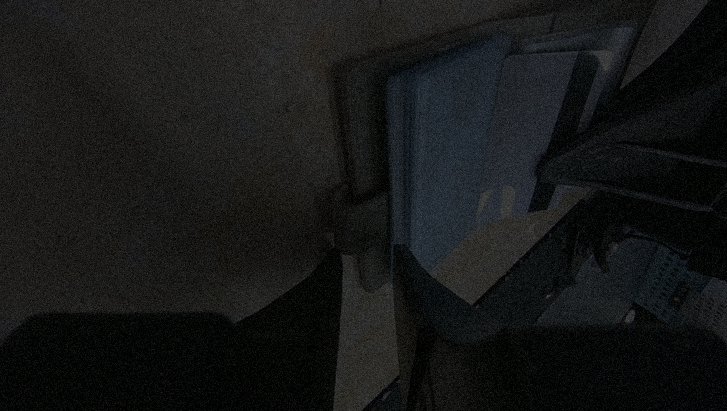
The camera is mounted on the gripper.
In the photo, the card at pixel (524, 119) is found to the right of the gripper.
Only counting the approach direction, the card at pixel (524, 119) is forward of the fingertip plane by 0.055 m.
